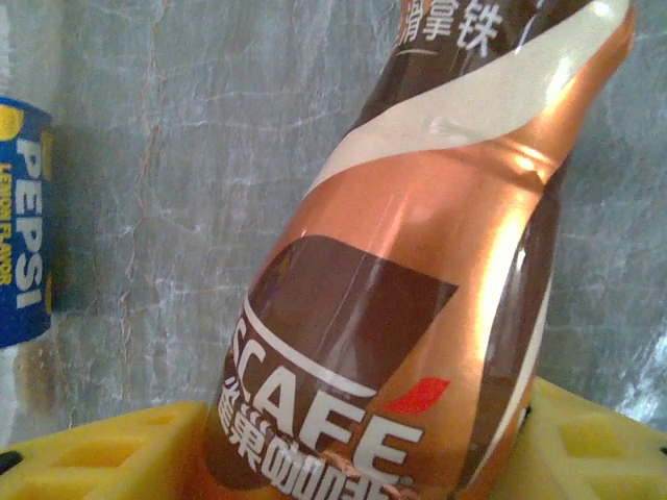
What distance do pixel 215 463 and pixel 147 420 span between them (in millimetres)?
17

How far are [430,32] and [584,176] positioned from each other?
5.4 cm

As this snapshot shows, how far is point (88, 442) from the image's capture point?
0.220ft

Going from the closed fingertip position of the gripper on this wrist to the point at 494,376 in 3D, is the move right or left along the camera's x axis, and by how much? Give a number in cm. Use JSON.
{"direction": "right", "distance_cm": 2.3}

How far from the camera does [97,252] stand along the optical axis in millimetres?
153

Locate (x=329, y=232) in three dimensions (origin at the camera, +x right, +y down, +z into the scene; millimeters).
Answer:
(0, -3, 64)

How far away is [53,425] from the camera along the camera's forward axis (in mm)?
168

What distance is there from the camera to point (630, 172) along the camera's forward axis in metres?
0.091

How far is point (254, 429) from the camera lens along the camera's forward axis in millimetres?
63

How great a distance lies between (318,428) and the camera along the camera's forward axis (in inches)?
2.30

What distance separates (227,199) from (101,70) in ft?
0.235

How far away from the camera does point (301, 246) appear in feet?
0.215

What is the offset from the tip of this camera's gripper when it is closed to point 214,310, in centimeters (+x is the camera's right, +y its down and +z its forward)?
(-3.9, -1.5, 4.1)

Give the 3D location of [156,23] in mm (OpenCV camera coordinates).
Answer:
(-58, -76, 136)

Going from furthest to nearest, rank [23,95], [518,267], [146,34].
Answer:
1. [23,95]
2. [146,34]
3. [518,267]

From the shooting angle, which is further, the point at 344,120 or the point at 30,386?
the point at 30,386

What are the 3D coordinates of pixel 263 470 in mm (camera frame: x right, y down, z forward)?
(-10, 33, 62)

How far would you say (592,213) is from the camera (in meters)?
0.094

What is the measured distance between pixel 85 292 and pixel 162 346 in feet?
0.134

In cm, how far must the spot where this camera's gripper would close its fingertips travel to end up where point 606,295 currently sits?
6.7

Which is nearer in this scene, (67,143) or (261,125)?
(261,125)

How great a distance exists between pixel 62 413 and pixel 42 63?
13.9cm

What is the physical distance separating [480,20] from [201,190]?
9.7cm

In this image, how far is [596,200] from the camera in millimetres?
93

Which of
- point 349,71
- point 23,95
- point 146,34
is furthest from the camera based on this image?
point 23,95

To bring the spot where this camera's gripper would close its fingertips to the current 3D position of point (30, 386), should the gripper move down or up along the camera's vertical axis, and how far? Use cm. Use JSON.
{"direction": "down", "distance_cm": 2.3}

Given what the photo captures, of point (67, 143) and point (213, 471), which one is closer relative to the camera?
point (213, 471)
